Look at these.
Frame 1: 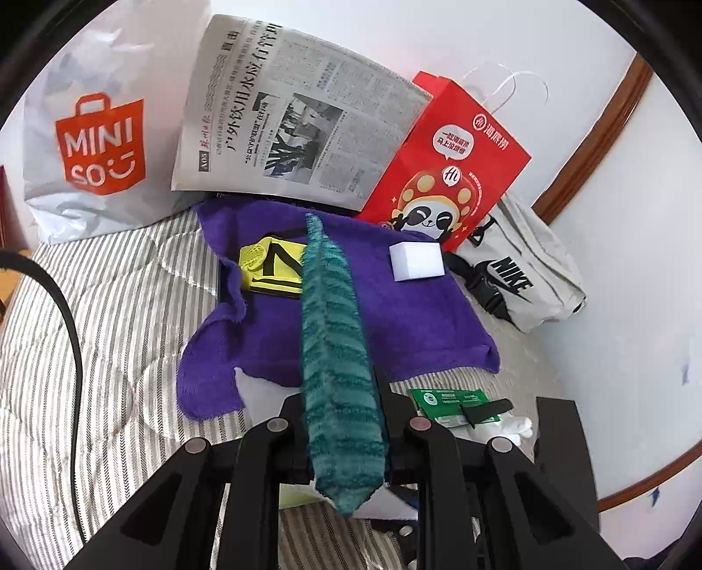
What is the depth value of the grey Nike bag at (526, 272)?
17.4 inches
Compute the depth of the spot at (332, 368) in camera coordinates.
3.1 inches
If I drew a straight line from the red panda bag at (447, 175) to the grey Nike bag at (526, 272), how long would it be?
10.1 inches
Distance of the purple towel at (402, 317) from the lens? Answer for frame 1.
13.0 inches
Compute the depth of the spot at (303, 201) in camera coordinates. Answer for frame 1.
12.9 inches
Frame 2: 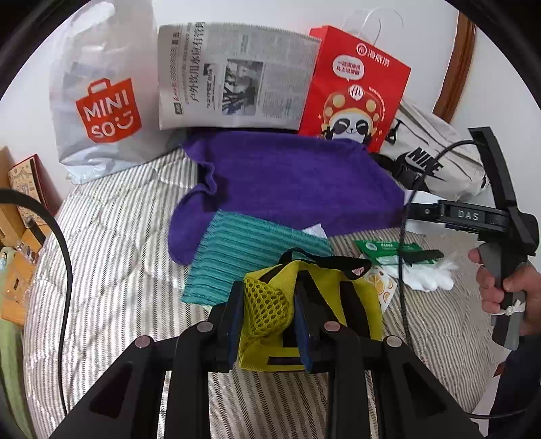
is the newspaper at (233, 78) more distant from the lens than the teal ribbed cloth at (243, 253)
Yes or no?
yes
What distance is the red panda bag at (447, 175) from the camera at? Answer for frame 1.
13.8 inches
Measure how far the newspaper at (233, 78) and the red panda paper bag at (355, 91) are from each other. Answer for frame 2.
9.4 inches
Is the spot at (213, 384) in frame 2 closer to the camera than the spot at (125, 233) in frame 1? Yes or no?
yes
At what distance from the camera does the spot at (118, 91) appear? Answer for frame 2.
6.3 inches
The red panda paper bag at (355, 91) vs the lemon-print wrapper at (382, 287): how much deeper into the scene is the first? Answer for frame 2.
4.3 inches
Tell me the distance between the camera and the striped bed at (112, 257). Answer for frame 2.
7.1 inches
